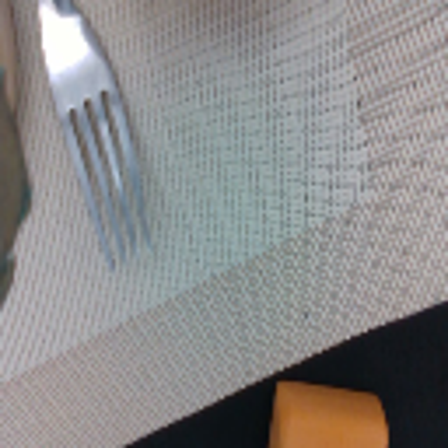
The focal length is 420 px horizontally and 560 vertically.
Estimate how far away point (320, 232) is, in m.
0.181
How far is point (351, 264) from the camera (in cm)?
18.1
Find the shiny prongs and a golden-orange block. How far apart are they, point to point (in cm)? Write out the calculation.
Shiny prongs: pixel (96, 148), depth ≈ 18.6 cm
Golden-orange block: pixel (327, 418), depth ≈ 17.8 cm
Gap across the image ≈ 13.0 cm
Depth gap = 18.6 − 17.8 = 0.8 cm
Straight-line distance = √(gap across the image² + depth gap²) = √(13.0² + 0.8²) = 13.0 cm
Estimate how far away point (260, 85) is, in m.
0.177
